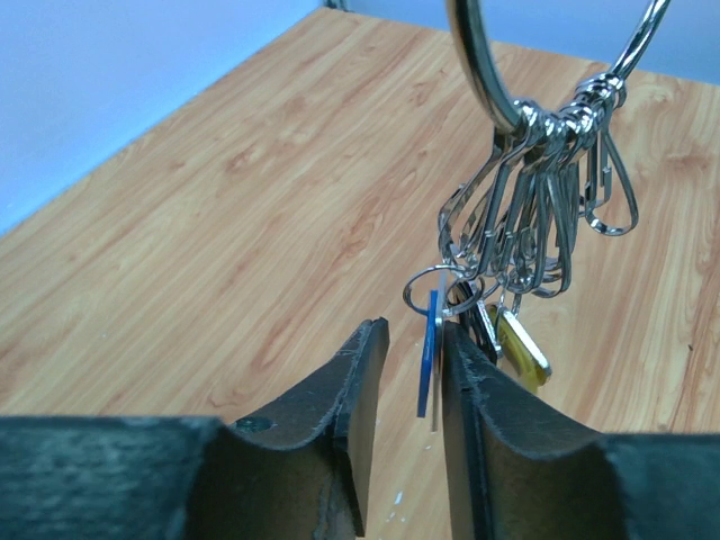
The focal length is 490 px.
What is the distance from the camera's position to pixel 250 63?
711mm

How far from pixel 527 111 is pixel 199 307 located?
398mm

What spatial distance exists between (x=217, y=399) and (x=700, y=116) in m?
0.57

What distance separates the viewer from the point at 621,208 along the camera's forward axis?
0.44 metres

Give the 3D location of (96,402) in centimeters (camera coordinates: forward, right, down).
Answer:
(39.6, -20.2, 10.2)

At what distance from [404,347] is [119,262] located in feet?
0.96

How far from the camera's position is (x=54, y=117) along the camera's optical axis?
1.865ft

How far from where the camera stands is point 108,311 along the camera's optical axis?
1.492 feet

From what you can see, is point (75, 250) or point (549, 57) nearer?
point (75, 250)

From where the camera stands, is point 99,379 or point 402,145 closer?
point 99,379

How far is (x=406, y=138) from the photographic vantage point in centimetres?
55.1

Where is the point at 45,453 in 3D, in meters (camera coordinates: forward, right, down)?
(0.035, -0.021, 0.012)

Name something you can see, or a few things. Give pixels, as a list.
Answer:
- yellow key (522, 344)
- blue key (426, 354)

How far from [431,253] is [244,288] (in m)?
0.17

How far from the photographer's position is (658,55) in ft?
1.99

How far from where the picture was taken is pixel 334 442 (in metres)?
0.07

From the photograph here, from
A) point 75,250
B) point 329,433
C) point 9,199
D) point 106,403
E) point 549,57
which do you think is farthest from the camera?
point 549,57

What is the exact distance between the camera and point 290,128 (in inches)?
23.40
